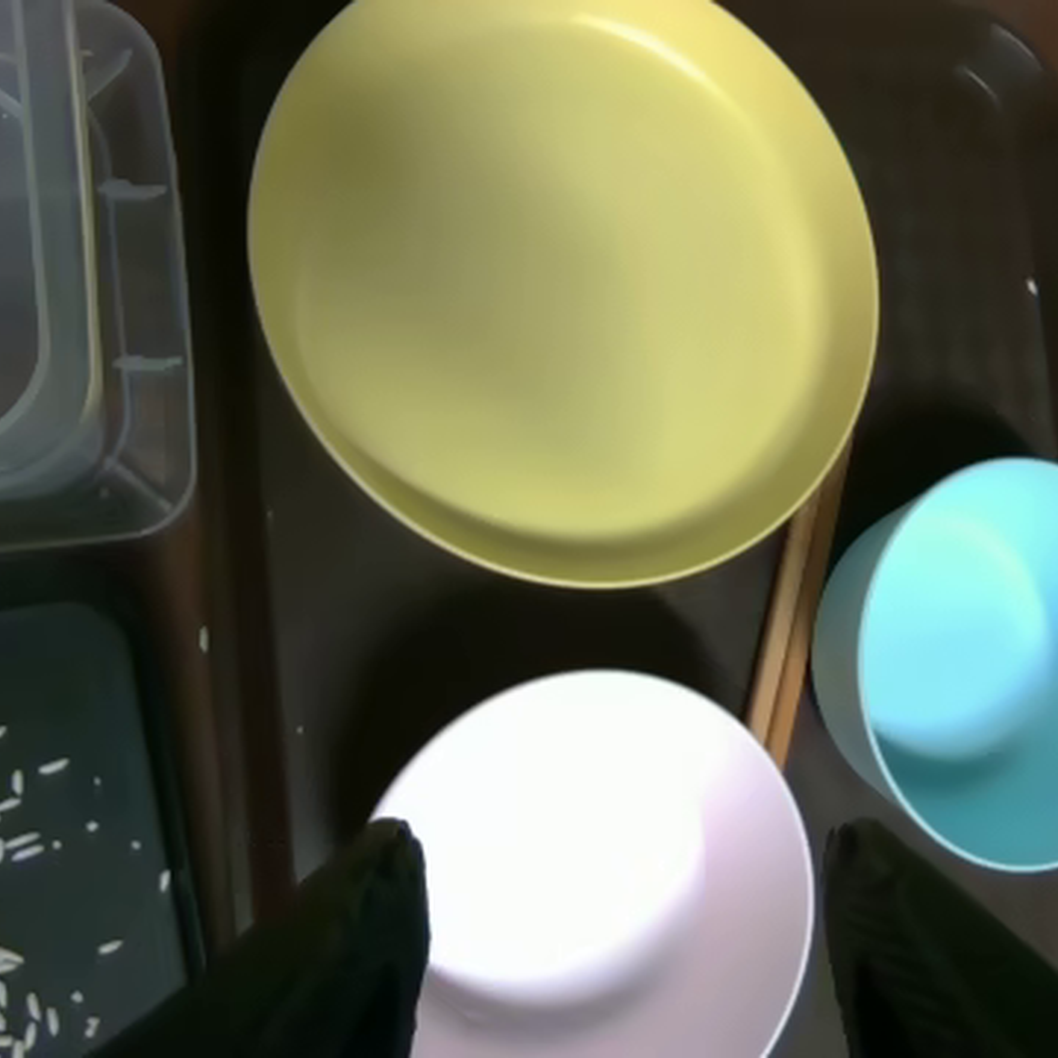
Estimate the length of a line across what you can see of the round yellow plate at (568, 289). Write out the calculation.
Physical span ≈ 17.9 cm
Opposite edges: (257, 293), (874, 293)
Span in the image = 874 − 257 = 617 px
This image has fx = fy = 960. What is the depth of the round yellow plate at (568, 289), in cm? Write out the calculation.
Depth = focal length × physical span / span in the image = 960 × 17.9 / 617 = 27.9 cm
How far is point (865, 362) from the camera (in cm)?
29.3
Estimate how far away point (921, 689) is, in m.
0.315
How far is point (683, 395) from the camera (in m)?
0.294
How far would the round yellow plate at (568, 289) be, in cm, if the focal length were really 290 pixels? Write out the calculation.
Depth = focal length × physical span / span in the image = 290 × 17.9 / 617 = 8.4 cm
